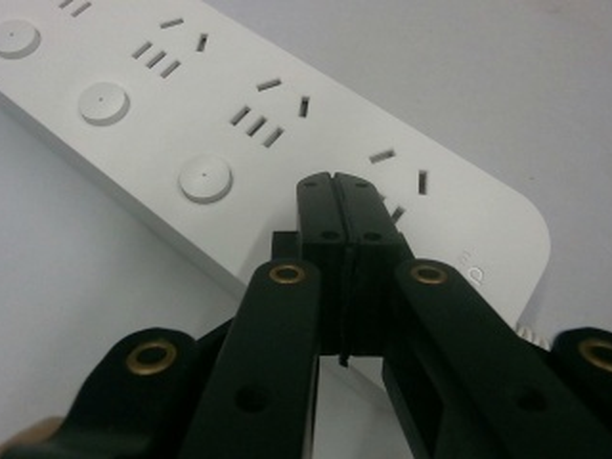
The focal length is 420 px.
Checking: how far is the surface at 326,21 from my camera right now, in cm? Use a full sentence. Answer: From where the picture was taken, the surface at 326,21 is about 19 cm away.
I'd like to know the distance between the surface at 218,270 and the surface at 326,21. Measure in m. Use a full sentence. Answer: Between the surface at 218,270 and the surface at 326,21, the distance is 0.13 m.
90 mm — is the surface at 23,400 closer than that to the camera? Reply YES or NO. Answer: NO
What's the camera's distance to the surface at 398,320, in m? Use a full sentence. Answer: In camera coordinates, the surface at 398,320 has a depth of 0.08 m.
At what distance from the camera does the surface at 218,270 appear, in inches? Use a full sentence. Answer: Measured from the camera, the surface at 218,270 is 5 in away.
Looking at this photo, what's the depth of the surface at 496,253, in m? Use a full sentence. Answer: The camera sees the surface at 496,253 at a depth of 0.12 m.
